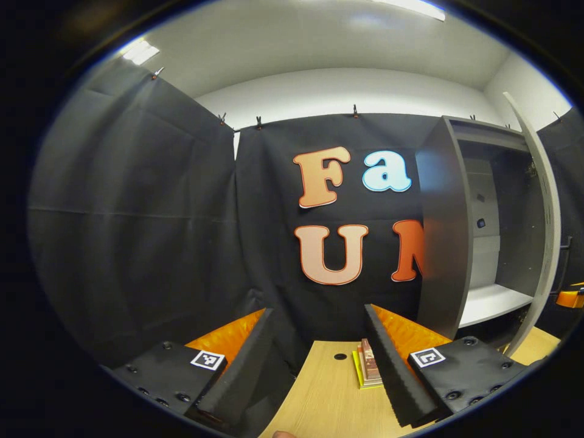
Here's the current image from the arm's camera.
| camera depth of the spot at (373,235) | 32 inches |
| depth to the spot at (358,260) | 33 inches |
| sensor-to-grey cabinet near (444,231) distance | 18 inches |
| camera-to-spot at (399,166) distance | 32 inches |
